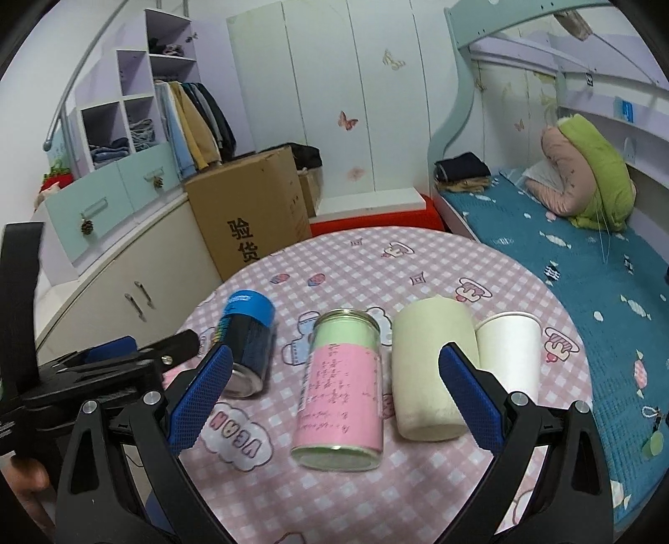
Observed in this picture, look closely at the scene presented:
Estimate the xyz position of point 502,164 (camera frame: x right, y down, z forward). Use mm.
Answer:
(1179, -755, 1403)

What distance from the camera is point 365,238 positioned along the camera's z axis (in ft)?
1.557

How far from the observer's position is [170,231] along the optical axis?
90.1cm

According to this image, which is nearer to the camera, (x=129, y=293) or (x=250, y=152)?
(x=129, y=293)

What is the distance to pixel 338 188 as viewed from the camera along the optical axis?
1.643 metres

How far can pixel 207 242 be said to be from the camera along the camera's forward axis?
1116mm

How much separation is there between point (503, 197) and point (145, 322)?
1.775 meters

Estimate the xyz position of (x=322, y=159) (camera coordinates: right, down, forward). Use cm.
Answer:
(-6.7, -71.9, 153.8)

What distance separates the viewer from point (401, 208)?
1379 mm

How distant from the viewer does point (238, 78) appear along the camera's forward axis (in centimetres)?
122.0

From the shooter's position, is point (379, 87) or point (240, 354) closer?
point (240, 354)

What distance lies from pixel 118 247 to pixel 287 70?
1.348 m

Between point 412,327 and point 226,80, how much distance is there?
171.6 centimetres

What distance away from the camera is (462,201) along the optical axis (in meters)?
1.201

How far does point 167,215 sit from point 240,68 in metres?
1.102

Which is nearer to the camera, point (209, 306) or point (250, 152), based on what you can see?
point (209, 306)

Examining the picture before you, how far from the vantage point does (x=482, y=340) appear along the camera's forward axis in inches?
7.31
